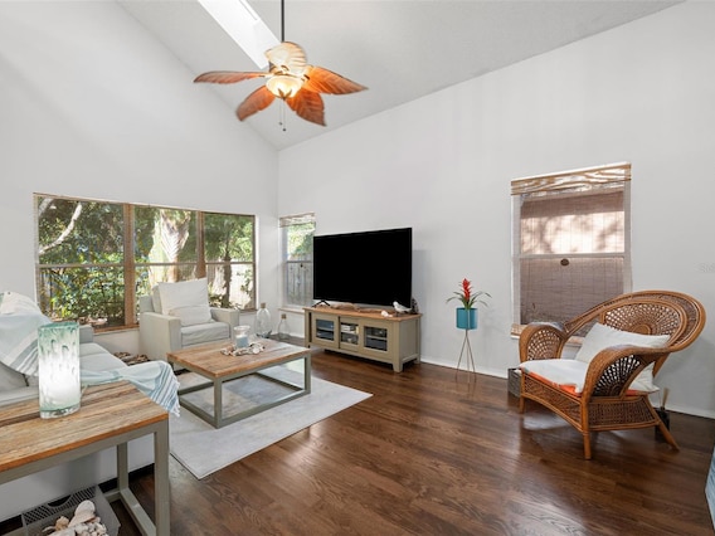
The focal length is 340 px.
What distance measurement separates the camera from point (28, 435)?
116 centimetres

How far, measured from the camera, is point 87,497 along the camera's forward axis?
5.40 ft

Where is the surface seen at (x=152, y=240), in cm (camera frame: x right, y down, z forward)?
(-275, -36, 449)

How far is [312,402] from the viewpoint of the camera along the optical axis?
2.95 meters

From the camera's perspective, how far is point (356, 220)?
4817mm

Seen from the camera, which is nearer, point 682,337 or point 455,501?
point 455,501

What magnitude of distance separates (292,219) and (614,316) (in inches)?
174

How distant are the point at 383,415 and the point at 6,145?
4527mm

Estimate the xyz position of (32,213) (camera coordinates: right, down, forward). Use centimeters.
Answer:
(-347, -58, 350)

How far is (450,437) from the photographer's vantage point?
7.89 feet

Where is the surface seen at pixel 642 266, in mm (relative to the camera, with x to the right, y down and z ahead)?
(2364, -16, 2992)

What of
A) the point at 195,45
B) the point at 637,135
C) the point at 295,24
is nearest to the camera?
the point at 637,135

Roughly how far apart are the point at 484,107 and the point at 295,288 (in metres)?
3.74

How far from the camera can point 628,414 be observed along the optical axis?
2.28 metres

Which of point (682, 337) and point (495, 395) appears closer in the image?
point (682, 337)

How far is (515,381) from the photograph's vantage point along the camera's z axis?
3.11 meters

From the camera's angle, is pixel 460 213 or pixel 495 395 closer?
pixel 495 395

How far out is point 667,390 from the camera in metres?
2.76

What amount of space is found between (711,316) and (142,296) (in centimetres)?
568

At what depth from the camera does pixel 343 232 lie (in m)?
4.96

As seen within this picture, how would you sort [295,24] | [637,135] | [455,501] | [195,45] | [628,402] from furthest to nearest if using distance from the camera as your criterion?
[195,45]
[295,24]
[637,135]
[628,402]
[455,501]

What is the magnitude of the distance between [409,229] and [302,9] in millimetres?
2504

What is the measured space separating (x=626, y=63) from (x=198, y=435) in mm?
4497
